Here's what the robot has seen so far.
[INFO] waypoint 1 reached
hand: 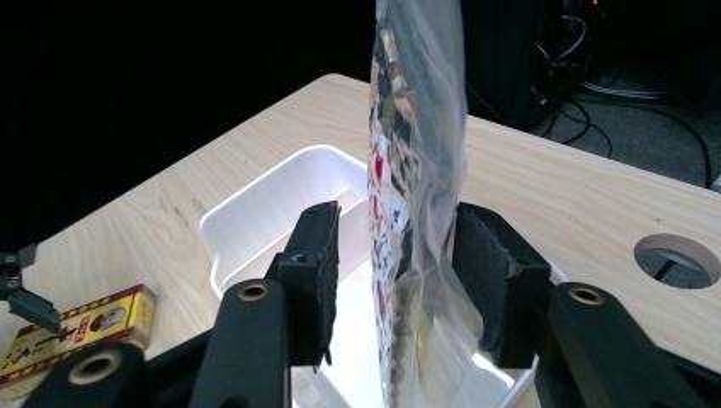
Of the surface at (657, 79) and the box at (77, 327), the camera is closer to the box at (77, 327).
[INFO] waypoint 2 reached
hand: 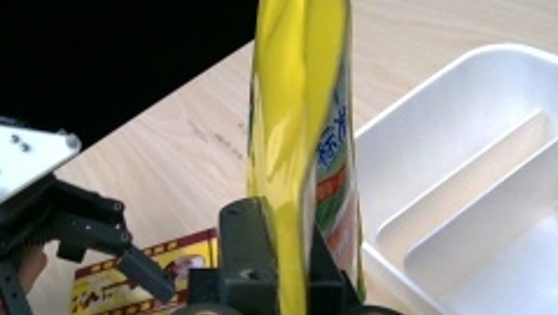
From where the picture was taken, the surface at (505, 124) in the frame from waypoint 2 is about 34.4 centimeters away.
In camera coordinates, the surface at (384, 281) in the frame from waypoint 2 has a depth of 31.1 centimeters.
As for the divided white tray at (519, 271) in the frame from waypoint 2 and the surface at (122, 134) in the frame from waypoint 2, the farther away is the surface at (122, 134) in the frame from waypoint 2.
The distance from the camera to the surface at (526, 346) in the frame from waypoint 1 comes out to 7.5 centimeters.
